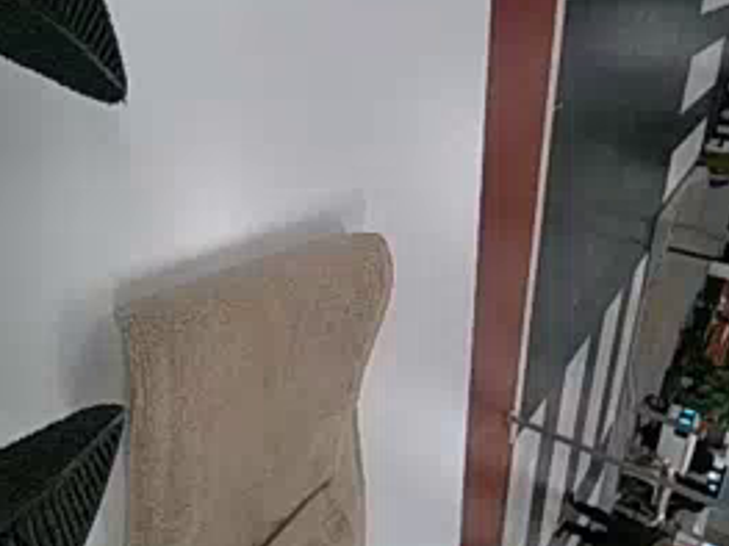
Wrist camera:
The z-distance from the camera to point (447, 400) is 63 cm.
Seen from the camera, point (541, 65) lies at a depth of 280 cm.
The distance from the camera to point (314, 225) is 39 cm.
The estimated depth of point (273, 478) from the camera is 38 cm.
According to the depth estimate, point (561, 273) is 391 cm from the camera.
